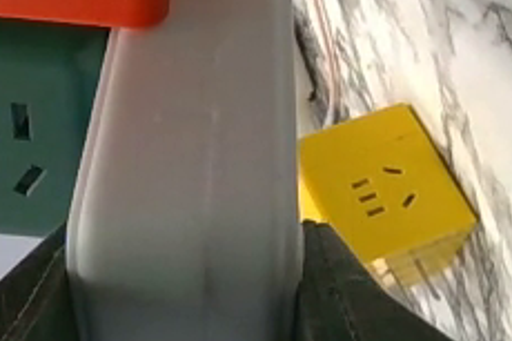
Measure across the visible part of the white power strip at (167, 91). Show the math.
Physical span ≈ 2.8 cm
Endpoints: (99, 94), (293, 87)
Apparent span = sqrt((293 - 99)^2 + (94 - 87)^2) = 194 px
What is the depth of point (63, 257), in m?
0.123
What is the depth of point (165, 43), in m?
0.135
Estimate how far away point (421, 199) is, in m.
0.338
